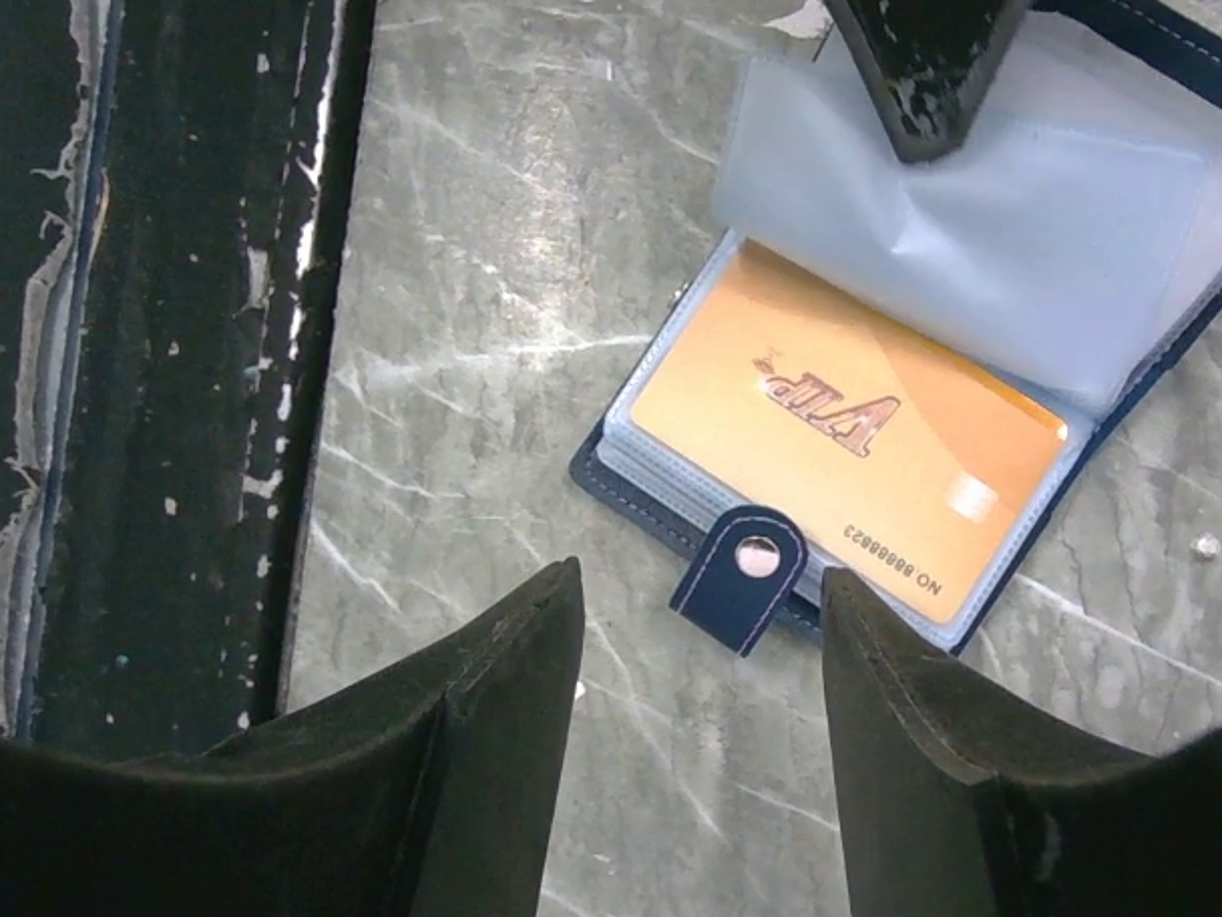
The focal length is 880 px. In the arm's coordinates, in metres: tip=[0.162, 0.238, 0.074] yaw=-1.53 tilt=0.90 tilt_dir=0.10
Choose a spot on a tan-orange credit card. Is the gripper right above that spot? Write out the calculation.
Tan-orange credit card: at (865, 433)
Spot straight below the gripper: (716, 570)
Error right in the image ≈ 0.032 m
Error up in the image ≈ 0.030 m
Image right, in the arm's axes = (cos(yaw), sin(yaw)) = (cos(-1.53), sin(-1.53)) = (0.041, -0.999)
Image up, in the arm's axes = (-sin(yaw), cos(yaw)) = (0.999, 0.041)
Move = error right * image right + error up * image up = 0.032 * (0.041, -0.999) + 0.030 * (0.999, 0.041) = (0.031, -0.031) m
Target = tip + move = (0.162, 0.238) + (0.031, -0.031) = (0.193, 0.207) m
Length of the move = sqrt(0.031^2 + (-0.031)^2) = 0.044 m
Lined up (within 0.02 m)? 0.044 >= 0.02, so no
